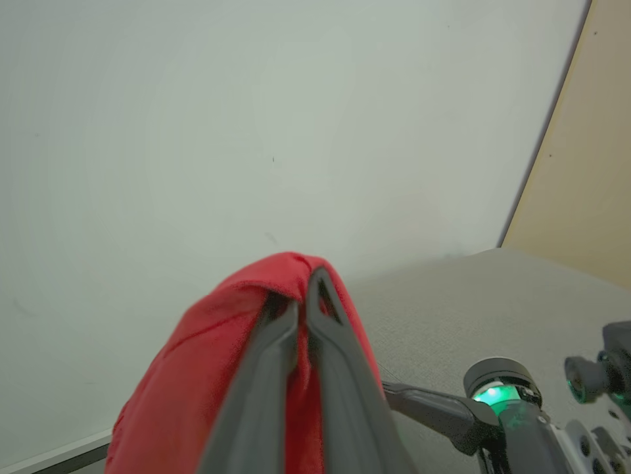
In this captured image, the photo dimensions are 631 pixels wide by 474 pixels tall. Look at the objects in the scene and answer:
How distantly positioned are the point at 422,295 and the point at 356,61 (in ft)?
1.673

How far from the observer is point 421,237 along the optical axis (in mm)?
1092

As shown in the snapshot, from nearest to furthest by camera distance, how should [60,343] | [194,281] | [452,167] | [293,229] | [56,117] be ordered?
[56,117]
[60,343]
[194,281]
[293,229]
[452,167]

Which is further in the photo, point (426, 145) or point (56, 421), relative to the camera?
point (426, 145)

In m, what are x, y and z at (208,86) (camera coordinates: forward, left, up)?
(0.469, 0.163, 0.228)

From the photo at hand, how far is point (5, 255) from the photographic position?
0.372 metres

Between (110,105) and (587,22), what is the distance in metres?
1.510

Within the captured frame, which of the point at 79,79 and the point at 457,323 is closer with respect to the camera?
the point at 79,79

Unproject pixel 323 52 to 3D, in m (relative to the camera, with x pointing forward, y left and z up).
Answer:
(0.581, -0.014, 0.338)

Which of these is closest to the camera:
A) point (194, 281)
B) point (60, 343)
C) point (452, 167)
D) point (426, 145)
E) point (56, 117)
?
point (56, 117)

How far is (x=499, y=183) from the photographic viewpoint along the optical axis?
133.7 cm

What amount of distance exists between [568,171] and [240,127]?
1.174 m

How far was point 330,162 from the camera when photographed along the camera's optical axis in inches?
27.77

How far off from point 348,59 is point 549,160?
3.174 feet

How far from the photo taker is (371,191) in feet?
2.762

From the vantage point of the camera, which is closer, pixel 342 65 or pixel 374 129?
pixel 342 65

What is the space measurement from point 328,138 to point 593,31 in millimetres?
1123

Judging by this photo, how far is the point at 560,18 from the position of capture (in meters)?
1.098

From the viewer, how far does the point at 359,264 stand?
0.929m

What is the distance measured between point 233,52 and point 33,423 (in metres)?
0.666

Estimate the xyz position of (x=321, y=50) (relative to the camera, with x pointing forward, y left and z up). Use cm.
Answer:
(57.8, -1.1, 34.0)

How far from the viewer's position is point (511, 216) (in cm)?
149.7

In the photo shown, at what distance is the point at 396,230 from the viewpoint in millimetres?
983
